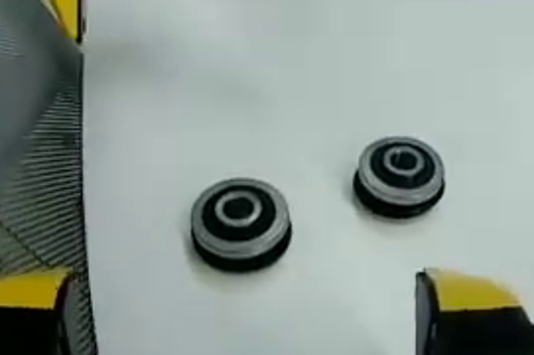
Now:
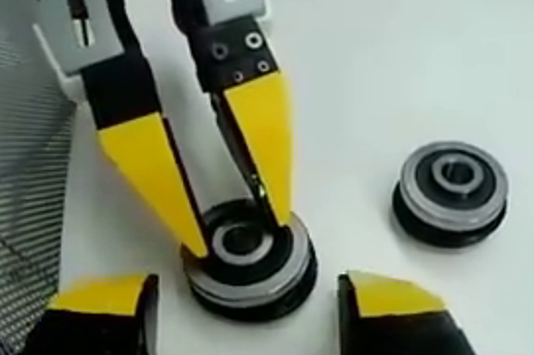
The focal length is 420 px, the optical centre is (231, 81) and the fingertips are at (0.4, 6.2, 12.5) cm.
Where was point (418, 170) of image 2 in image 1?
[373, 158]
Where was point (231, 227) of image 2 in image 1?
[231, 198]
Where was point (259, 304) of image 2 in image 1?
[248, 256]
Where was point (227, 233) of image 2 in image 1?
[227, 202]
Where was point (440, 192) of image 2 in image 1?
[390, 175]
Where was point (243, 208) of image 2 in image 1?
[242, 184]
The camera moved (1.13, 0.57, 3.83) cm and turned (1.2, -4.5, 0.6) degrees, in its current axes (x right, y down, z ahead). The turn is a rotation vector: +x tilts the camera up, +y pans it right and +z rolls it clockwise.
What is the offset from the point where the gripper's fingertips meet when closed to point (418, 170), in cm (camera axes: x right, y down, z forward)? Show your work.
Match in image 1: (373, 158)
Lens distortion: too large to triangulate
Depth: about 14.3 cm
Right of the camera: about 7.0 cm
Down from the camera: about 3.3 cm
Offset = (right, down, depth) - fingertips = (7.0, 3.3, 14.3) - (0.4, 6.2, 12.5) = (6.6, -2.9, 1.8) cm
Between the fingers? no
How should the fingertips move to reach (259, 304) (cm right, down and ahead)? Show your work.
Match in image 1: (248, 256)
Lens distortion: too large to triangulate
Depth: about 11.4 cm
Right of the camera: about 0.8 cm
Down from the camera: about 6.7 cm
Offset = (right, down, depth) - fingertips = (0.8, 6.7, 11.4) - (0.4, 6.2, 12.5) = (0.4, 0.5, -1.1) cm
Between the fingers? yes
